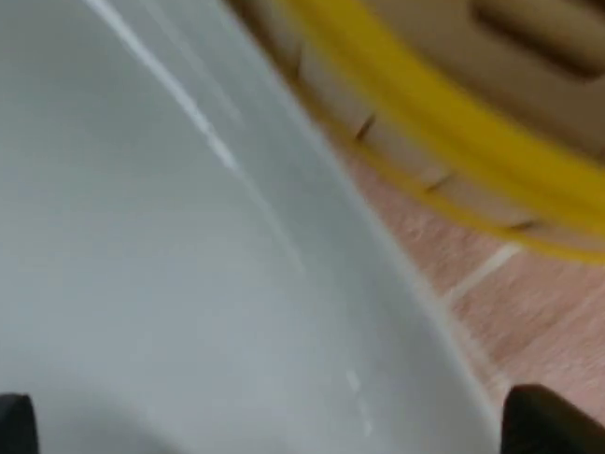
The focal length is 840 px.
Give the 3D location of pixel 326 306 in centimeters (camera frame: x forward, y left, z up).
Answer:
(20.1, -0.6, -1.9)

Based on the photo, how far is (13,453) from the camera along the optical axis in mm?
104

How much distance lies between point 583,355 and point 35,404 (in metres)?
0.13

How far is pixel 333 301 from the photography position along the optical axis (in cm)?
19.9

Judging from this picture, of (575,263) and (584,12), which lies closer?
(584,12)

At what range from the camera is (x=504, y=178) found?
153 millimetres

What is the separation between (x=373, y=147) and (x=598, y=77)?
48 mm

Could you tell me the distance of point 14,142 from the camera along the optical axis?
0.21 m

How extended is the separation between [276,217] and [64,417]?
0.07 m

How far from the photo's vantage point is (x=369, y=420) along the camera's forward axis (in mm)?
199

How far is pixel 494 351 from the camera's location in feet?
0.69

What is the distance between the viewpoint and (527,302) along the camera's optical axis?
0.695ft

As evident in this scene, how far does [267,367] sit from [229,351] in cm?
1.0

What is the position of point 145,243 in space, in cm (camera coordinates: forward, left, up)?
(20.6, 3.9, -0.4)

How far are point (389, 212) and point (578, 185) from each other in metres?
0.07

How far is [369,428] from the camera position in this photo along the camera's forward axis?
0.20 meters

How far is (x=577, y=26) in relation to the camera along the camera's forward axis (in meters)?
0.18

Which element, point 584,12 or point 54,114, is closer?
point 584,12

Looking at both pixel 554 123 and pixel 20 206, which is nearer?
pixel 554 123

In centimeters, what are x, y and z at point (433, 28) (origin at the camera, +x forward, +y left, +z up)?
(18.1, -2.7, 4.2)

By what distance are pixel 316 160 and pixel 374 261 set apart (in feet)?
0.09
